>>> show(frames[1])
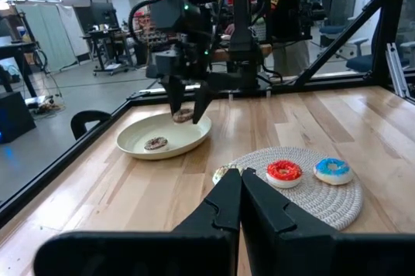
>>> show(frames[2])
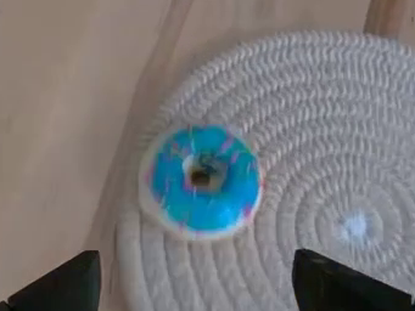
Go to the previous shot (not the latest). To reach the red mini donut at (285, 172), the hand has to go right.
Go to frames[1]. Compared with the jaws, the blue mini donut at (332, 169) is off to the right.
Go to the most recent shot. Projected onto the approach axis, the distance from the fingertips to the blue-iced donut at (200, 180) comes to 48 millimeters.
